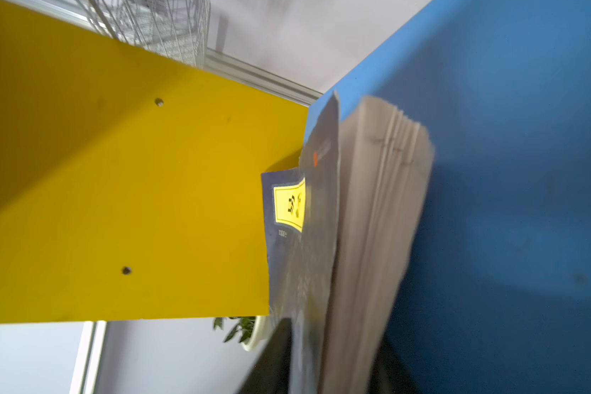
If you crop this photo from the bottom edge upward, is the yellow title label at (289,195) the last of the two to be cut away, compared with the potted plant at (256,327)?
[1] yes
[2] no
1
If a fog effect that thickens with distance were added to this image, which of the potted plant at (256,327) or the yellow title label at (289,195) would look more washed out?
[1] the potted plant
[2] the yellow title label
1
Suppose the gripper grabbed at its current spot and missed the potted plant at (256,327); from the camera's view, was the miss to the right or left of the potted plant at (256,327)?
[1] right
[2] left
1
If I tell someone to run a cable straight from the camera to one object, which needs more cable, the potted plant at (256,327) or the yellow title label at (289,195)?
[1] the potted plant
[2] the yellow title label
1
